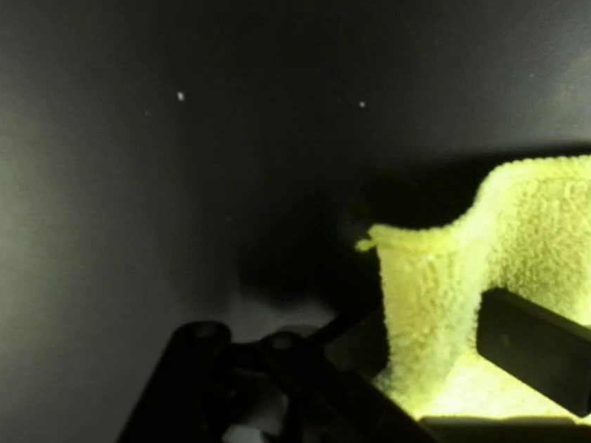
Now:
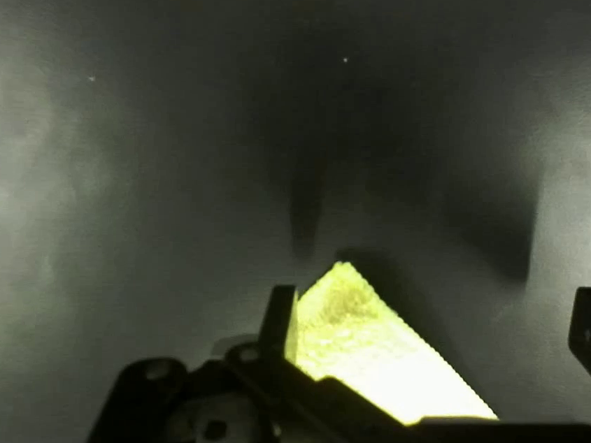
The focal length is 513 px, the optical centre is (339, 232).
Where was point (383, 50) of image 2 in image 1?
out of view
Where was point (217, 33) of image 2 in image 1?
out of view
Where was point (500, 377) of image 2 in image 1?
out of view
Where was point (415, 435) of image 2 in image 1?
on the gripper
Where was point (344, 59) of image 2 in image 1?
out of view
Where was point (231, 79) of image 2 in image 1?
out of view
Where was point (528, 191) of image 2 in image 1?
out of view
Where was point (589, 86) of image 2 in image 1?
out of view
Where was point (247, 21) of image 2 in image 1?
out of view
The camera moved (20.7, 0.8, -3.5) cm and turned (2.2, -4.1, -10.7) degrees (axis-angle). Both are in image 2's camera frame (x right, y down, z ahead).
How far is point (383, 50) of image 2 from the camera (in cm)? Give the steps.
In image 1: out of view, so can't triangulate
Estimated depth ≈ 15.8 cm
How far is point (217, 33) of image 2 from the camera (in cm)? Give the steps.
In image 1: out of view, so can't triangulate
Estimated depth ≈ 15.8 cm
